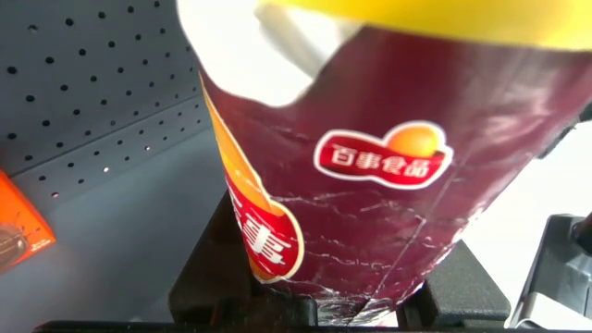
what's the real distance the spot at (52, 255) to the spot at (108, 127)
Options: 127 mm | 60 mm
127 mm
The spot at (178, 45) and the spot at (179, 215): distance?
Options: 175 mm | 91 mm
175 mm
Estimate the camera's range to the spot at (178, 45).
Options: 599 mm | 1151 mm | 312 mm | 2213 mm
312 mm
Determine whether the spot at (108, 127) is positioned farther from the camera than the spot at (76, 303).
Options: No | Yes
Yes
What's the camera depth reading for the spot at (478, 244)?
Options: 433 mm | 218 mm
433 mm
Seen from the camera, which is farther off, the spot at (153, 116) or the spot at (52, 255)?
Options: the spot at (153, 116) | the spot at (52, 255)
the spot at (153, 116)
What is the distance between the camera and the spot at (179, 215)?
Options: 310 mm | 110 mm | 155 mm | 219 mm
310 mm
